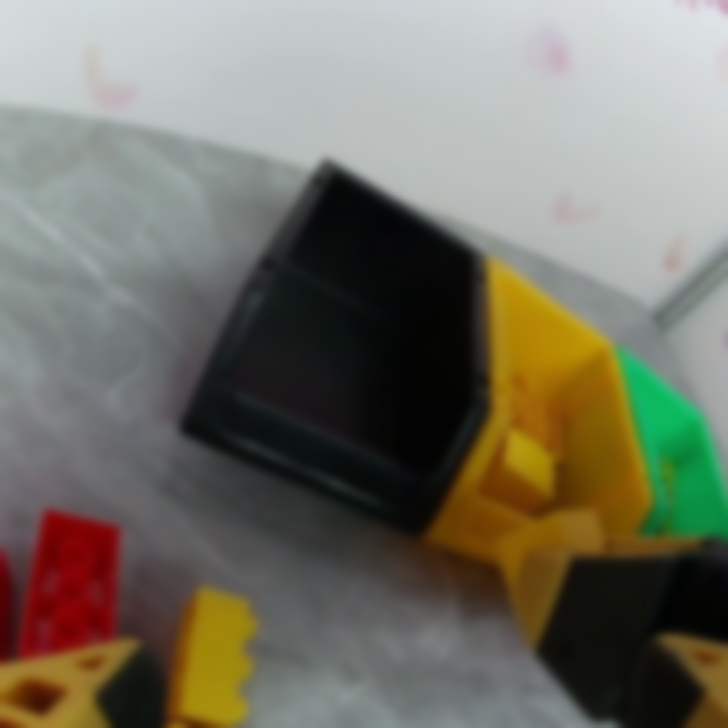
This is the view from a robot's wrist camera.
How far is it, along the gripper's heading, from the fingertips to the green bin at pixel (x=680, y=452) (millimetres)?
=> 290mm
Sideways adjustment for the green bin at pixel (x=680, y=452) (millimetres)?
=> right by 231mm
